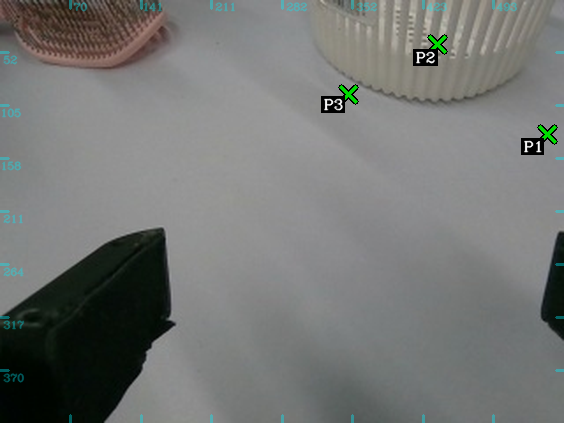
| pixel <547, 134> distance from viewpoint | 19 cm |
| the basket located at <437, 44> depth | 19 cm |
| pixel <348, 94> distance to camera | 24 cm |
